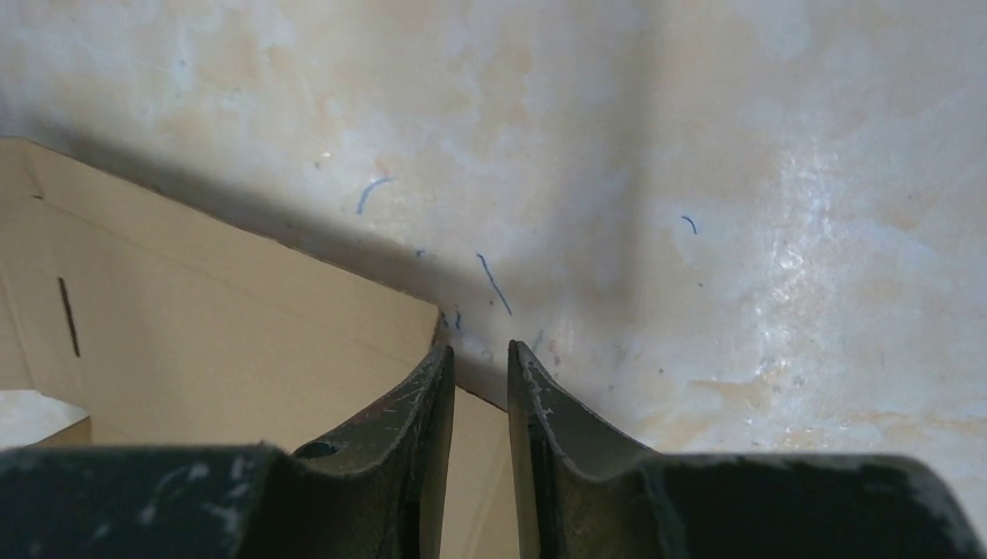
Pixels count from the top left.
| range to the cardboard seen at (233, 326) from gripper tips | 124 mm. |
